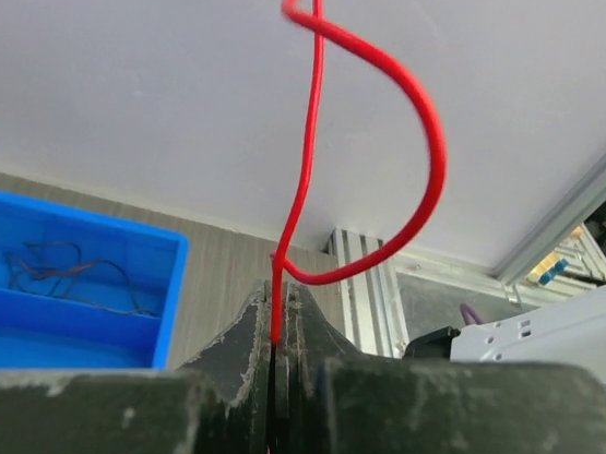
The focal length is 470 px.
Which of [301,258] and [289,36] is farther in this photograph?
[301,258]

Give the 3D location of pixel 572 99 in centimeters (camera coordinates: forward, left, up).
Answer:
(57.8, -32.7, 15.4)

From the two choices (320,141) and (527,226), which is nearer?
(320,141)

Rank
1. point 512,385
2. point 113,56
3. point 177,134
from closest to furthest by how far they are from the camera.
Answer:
point 512,385, point 113,56, point 177,134

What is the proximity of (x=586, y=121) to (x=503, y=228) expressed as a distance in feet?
0.618

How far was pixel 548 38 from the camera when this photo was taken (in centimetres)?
52.6

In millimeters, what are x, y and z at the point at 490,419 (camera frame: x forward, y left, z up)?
(32, -13, -13)

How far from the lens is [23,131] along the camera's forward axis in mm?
576

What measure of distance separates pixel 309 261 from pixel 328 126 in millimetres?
182

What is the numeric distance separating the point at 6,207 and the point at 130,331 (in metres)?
0.165

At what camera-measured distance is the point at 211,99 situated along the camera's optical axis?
1.832 ft

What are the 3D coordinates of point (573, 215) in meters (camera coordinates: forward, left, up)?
(0.674, -0.383, 0.016)

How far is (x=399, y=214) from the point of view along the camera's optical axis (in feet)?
2.281

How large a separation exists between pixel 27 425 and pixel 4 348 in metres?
0.469

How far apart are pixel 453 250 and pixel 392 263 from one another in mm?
117

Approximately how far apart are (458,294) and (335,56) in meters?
0.391

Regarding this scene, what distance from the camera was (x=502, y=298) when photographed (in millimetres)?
741

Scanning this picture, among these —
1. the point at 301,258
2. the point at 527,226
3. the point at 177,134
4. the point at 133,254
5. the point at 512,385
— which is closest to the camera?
the point at 512,385

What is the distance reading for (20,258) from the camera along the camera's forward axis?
18.61 inches

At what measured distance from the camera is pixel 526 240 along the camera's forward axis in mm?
732

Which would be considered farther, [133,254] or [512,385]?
[133,254]

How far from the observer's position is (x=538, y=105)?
58.1cm

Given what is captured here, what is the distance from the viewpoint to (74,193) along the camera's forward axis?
0.580m
